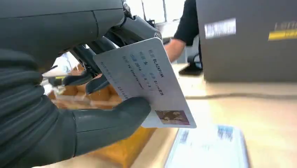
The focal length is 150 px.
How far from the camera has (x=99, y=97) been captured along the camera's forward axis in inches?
11.79

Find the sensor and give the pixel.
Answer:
(210, 147)

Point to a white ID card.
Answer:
(147, 82)
